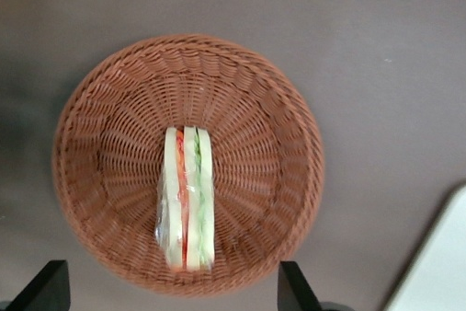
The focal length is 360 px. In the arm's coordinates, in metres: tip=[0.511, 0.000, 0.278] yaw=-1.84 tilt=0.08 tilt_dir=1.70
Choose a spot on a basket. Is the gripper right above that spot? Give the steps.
Basket: pixel (205, 82)
Spot straight below the gripper: (205, 161)
Error right in the picture ~ -0.003 m
Error up in the picture ~ 0.081 m
Picture right, in the arm's axes = (cos(yaw), sin(yaw)) = (cos(-1.84), sin(-1.84)) = (-0.266, -0.964)
Picture up, in the arm's axes = (-sin(yaw), cos(yaw)) = (0.964, -0.266)
Move = error right * picture right + error up * picture up = -0.003 * (-0.266, -0.964) + 0.081 * (0.964, -0.266) = (0.079, -0.019) m
Goal = tip + move = (0.511, 0.000) + (0.079, -0.019) = (0.590, -0.019) m
Length of the move = sqrt(0.079**2 + (-0.019)**2) = 0.081 m
Lined up (within 0.02 m)? 0.081 >= 0.02, so no
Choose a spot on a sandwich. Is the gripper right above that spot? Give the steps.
Sandwich: pixel (185, 232)
Spot straight below the gripper: (205, 161)
Error right in the picture ~ -0.018 m
Error up in the picture ~ -0.060 m
Picture right, in the arm's axes = (cos(yaw), sin(yaw)) = (cos(-1.84), sin(-1.84)) = (-0.266, -0.964)
Picture up, in the arm's axes = (-sin(yaw), cos(yaw)) = (0.964, -0.266)
Move = error right * picture right + error up * picture up = -0.018 * (-0.266, -0.964) + (-0.060) * (0.964, -0.266) = (-0.053, 0.033) m
Goal = tip + move = (0.511, 0.000) + (-0.053, 0.033) = (0.458, 0.033) m
Length of the move = sqrt((-0.053)**2 + 0.033**2) = 0.062 m
Lined up (within 0.02 m)? 0.062 >= 0.02, so no
